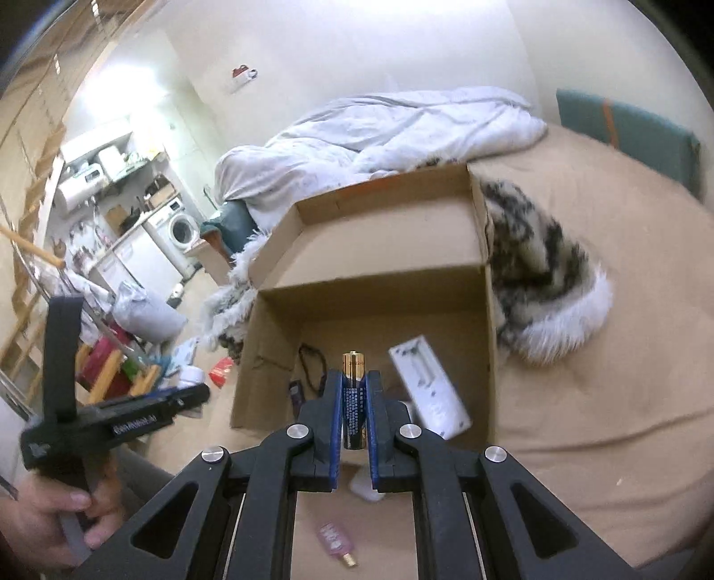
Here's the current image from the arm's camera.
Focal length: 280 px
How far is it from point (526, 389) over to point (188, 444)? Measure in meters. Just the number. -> 1.321
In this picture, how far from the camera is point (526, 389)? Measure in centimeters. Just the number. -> 27.2
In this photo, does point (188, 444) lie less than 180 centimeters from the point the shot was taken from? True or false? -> True
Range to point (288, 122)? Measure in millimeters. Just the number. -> 1427
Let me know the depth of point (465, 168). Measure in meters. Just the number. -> 0.326
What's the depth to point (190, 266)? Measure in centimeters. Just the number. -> 262.9
